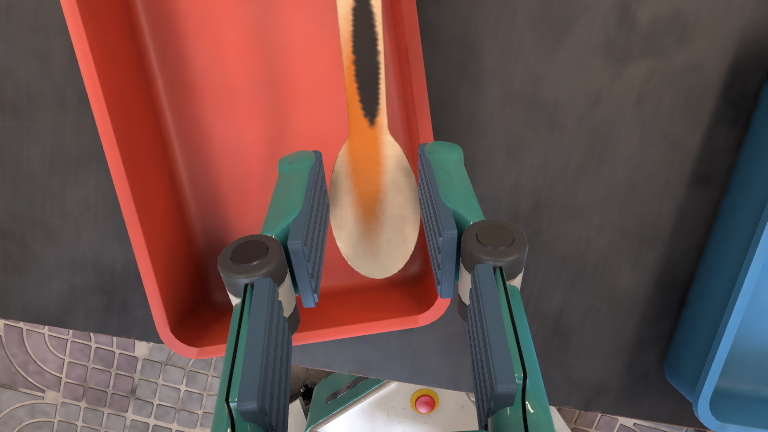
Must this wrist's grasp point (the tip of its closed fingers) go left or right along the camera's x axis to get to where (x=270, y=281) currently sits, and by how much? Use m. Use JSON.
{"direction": "left", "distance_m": 0.021}

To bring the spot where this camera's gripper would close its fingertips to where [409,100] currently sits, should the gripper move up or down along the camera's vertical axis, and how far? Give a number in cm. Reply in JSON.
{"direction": "up", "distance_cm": 5.0}

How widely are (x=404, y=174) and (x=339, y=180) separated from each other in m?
0.02

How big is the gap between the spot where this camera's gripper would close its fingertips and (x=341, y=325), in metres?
0.09

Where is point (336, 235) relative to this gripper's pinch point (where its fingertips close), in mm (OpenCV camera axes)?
(-13, 10, 18)

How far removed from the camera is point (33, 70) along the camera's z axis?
228 millimetres

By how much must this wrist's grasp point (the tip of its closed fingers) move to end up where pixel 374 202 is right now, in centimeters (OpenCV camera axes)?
(0.0, -0.1, 1.7)

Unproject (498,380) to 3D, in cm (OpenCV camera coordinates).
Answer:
(1.9, 2.8, 7.6)

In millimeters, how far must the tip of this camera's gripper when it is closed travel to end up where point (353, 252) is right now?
27

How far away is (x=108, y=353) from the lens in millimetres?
953

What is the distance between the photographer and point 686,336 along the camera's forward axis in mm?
252

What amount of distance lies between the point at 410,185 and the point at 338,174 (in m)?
0.02

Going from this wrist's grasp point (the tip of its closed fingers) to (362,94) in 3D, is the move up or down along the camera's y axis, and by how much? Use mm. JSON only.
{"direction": "up", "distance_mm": 36}

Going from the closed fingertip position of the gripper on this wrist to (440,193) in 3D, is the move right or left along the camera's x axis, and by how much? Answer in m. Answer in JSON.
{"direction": "right", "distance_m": 0.018}

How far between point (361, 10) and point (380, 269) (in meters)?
0.09

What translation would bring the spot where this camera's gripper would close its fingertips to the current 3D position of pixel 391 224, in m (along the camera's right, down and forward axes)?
(0.006, 0.006, 0.019)

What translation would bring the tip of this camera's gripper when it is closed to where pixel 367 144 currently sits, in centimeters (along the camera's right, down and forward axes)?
(-0.2, -2.0, 1.3)

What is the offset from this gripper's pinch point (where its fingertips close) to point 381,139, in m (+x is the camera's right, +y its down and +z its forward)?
(0.002, -0.022, 0.012)

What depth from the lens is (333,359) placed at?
0.27 metres

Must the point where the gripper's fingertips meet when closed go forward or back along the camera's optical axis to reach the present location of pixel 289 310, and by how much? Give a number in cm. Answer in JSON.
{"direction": "back", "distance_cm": 2.6}
